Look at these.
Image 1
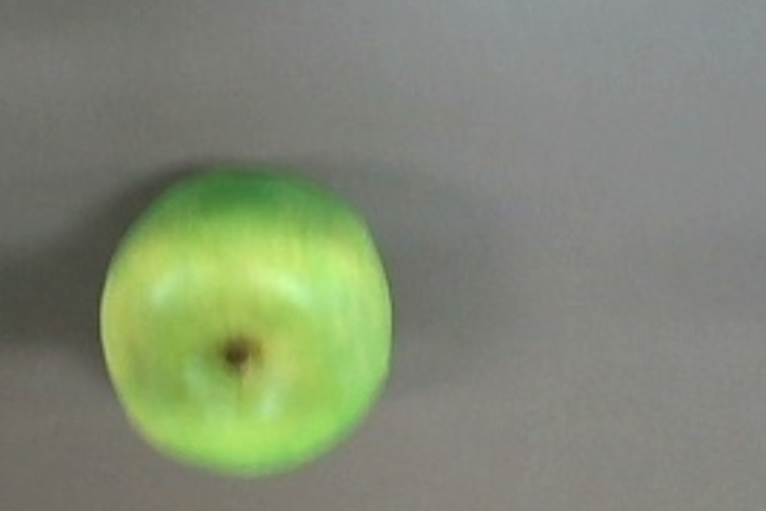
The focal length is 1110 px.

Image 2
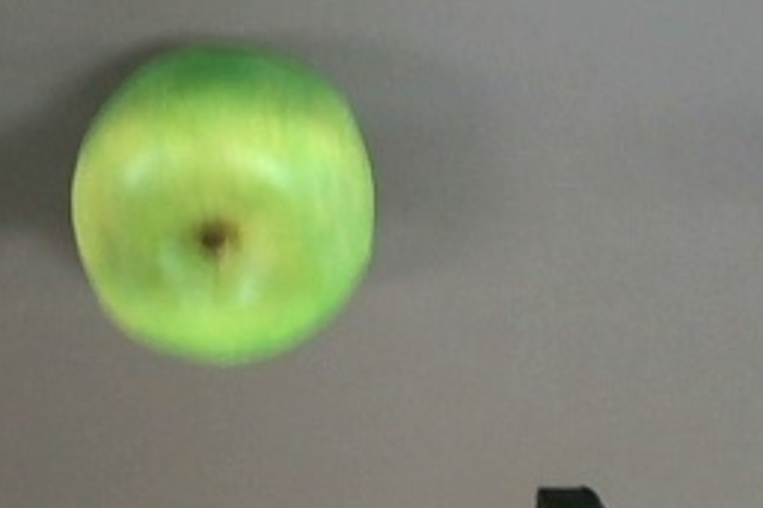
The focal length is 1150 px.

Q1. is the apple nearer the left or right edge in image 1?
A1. Left.

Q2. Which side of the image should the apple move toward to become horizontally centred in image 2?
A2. Right.

